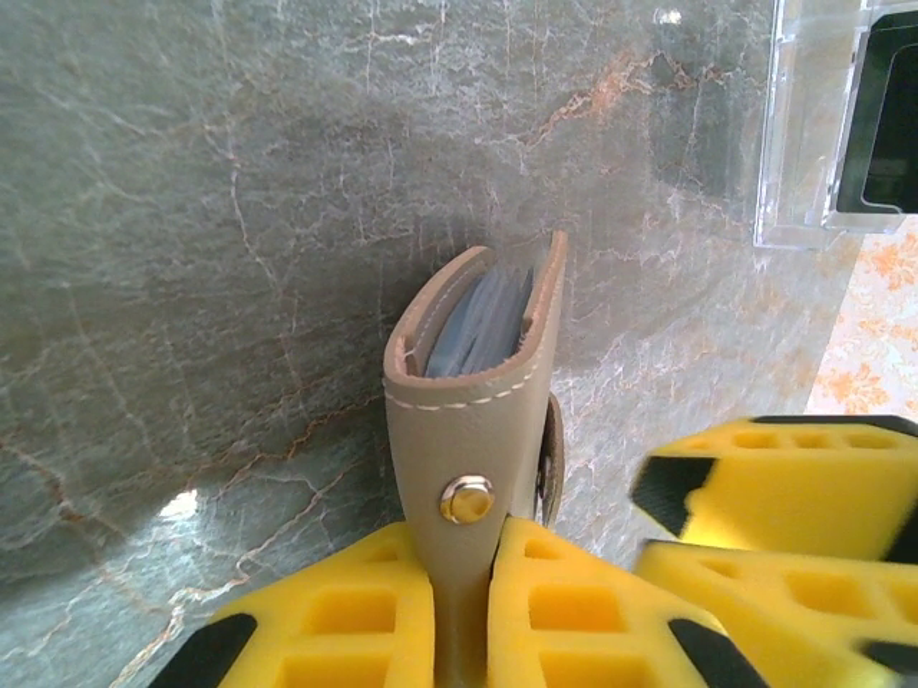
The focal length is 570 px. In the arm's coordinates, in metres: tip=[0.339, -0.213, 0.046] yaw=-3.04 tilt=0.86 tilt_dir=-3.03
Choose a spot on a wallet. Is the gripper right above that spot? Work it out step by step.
Wallet: pixel (476, 430)
Spot straight below the gripper: (331, 471)
Offset right in the image ≈ -0.009 m (as if seen from straight overhead; perspective puts the point's pixel right of the landing spot)
Offset up in the image ≈ 0.034 m
Image right, in the arm's axes = (cos(yaw), sin(yaw)) = (cos(-3.04), sin(-3.04)) = (-0.995, -0.101)
Image up, in the arm's axes = (-sin(yaw), cos(yaw)) = (0.101, -0.995)
Move = offset right · image right + offset up · image up = -0.009 · (-0.995, -0.101) + 0.034 · (0.101, -0.995) = (0.012, -0.033) m
Goal = tip + move = (0.339, -0.213) + (0.012, -0.033) = (0.351, -0.246) m
Length of the move = √(0.012² + (-0.033)²) = 0.035 m
Lined up (within 0.02 m)? 0.035 ≥ 0.02, so no
